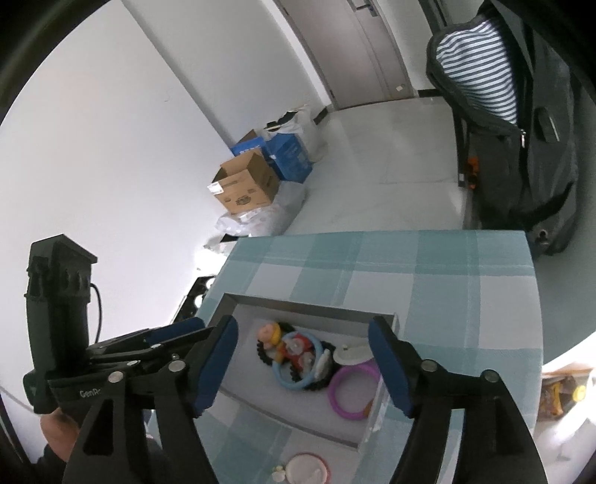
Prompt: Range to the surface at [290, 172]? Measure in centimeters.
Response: 120.8 cm.

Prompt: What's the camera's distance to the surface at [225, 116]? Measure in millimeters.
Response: Roughly 1122 mm.

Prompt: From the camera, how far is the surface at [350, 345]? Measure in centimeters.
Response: 20.5 cm or so.

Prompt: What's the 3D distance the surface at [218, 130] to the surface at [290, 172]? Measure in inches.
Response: ~19.8 in

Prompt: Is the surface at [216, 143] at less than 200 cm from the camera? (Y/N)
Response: Y

